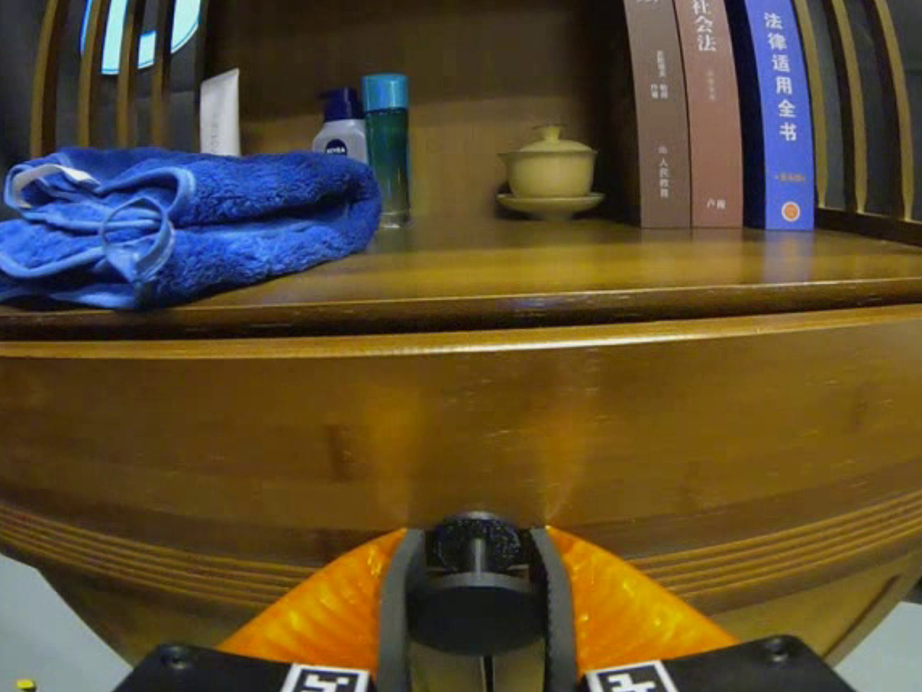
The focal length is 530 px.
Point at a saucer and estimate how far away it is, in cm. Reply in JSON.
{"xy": [552, 208], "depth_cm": 39.0}
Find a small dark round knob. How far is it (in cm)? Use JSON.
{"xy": [474, 546], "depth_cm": 12.2}
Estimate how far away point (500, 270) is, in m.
0.187
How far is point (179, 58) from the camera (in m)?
0.378
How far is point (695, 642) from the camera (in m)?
0.073
